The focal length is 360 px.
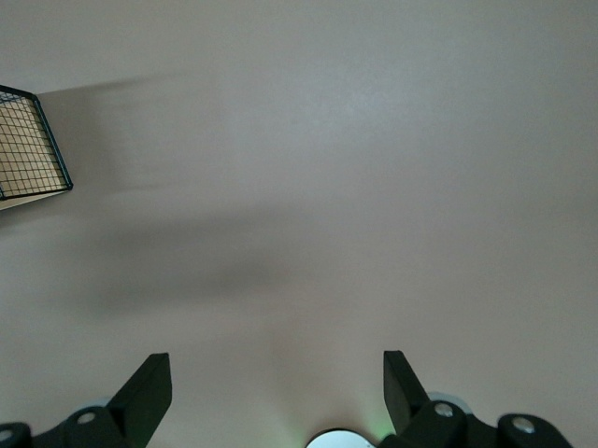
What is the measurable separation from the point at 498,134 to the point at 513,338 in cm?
37.4

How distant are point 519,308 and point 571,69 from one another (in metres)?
0.410

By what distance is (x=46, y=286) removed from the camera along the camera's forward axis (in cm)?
64.2

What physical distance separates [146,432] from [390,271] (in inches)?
21.90

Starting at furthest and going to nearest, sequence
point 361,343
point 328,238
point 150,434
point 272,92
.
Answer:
point 361,343 → point 328,238 → point 272,92 → point 150,434

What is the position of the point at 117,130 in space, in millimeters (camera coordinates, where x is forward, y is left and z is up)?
(586, 301, 156)

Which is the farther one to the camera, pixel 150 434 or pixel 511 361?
pixel 511 361

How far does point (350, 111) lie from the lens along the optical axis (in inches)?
22.92

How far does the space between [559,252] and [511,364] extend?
22.8 cm

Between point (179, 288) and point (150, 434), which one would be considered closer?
point (150, 434)

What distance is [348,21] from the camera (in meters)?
0.554

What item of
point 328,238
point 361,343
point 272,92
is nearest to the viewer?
point 272,92

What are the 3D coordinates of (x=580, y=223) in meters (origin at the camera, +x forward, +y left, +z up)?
(0.621, -0.485, 0.003)

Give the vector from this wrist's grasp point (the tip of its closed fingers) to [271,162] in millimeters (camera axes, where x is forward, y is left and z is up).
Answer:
(435, 39, 163)

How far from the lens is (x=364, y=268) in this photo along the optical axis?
0.637m

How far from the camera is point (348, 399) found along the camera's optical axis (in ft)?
2.271

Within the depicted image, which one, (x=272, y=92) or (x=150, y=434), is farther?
(x=272, y=92)

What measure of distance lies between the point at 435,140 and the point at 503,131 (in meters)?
0.111

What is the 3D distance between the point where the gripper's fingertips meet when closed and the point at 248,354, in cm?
54.6

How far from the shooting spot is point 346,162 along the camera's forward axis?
59.9 cm

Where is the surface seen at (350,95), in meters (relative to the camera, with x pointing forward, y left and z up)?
(0.577, -0.079, 0.208)

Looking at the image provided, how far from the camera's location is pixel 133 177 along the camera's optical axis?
1.976 feet

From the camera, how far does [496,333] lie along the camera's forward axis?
0.664 m

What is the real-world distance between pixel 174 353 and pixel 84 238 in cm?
26.1

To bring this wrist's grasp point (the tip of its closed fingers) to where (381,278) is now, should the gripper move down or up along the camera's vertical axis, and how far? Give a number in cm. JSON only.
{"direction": "down", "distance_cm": 3.4}

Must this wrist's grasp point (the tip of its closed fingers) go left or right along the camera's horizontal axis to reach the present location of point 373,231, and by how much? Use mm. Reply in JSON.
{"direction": "right", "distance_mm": 134}

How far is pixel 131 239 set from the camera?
2.048ft
